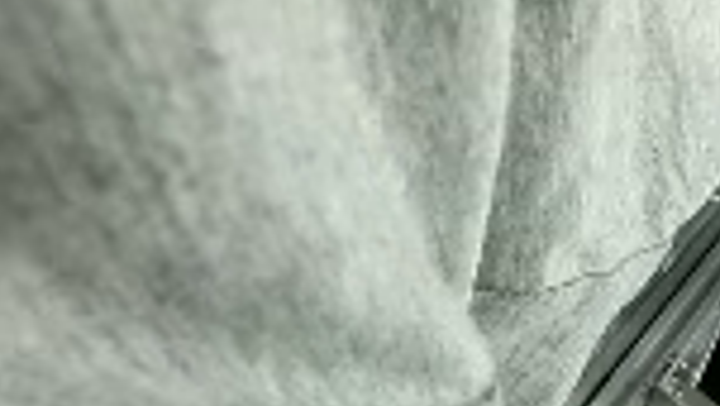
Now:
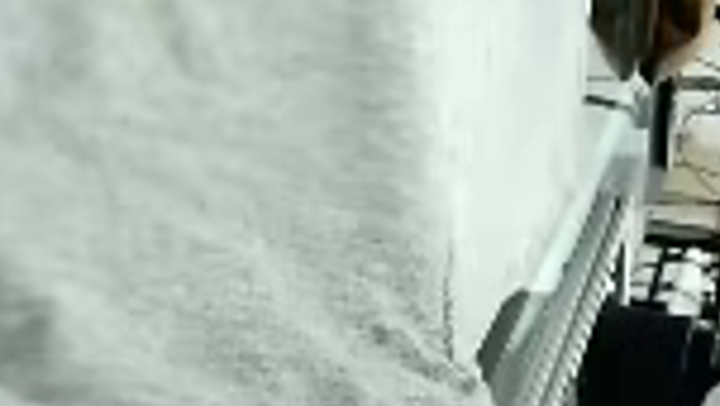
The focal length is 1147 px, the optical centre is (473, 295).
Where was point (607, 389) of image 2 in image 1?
out of view
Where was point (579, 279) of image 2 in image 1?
out of view
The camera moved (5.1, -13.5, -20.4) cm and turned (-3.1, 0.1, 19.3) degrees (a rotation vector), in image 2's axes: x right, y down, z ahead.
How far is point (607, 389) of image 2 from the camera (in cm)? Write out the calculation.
Same point in image 1: out of view, so can't triangulate
Estimated depth ≈ 81.1 cm
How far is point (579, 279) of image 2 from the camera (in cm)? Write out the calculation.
Same point in image 1: out of view, so can't triangulate
Estimated depth ≈ 84.5 cm
